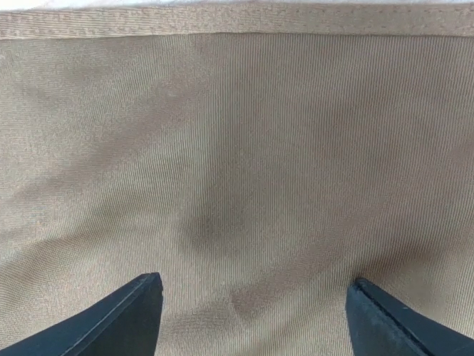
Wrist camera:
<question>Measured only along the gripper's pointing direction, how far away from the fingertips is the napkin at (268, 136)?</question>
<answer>31 millimetres.</answer>
